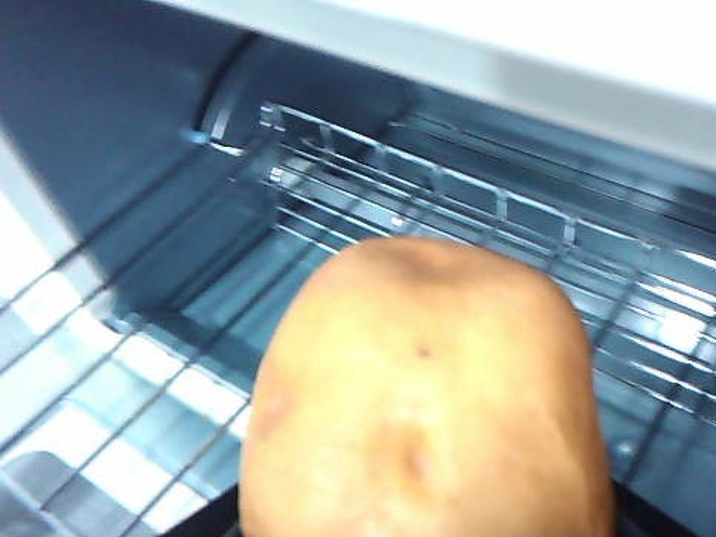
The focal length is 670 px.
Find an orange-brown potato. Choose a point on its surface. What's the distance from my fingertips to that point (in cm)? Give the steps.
Where the fingertips would meet: pixel (438, 482), depth ~ 13.4 cm
Orange-brown potato: pixel (429, 508), depth ~ 8.1 cm
Forward = object depth - fingertip depth = 8.1 - 13.4 = -5.3 cm
Right of the fingertips ~ -0.1 cm
Down from the fingertips ~ -0.7 cm
Distance = sqrt(forward**2 + right**2 + down**2) = sqrt((-5.3)**2 + (-0.1)**2 + (-0.7)**2) = 5.3 cm
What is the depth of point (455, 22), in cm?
9.9
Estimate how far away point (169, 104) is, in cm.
22.5
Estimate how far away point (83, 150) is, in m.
0.206
